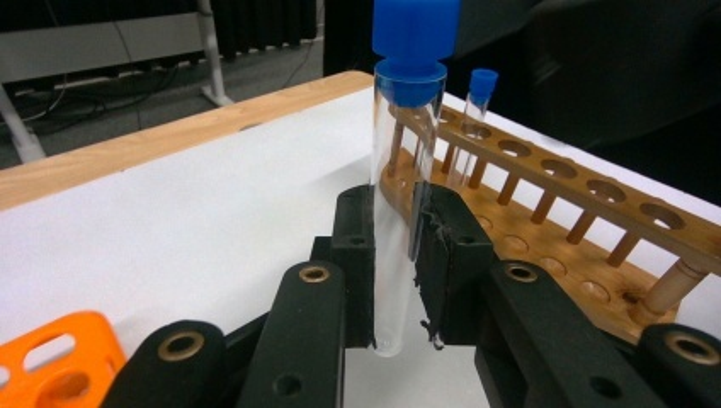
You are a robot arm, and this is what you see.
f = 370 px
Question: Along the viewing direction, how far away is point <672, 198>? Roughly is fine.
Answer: Roughly 37 cm from the viewpoint.

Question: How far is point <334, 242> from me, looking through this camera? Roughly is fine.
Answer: I'd say 8 cm.

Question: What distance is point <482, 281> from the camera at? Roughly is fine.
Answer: I'd estimate 7 cm.

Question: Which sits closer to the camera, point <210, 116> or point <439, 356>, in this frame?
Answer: Point <439, 356> is closer.

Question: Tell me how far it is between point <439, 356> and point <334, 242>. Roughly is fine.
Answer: It's about 17 cm.

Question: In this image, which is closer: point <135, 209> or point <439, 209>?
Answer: Point <439, 209>.

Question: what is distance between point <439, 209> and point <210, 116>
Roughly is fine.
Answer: Approximately 44 cm.

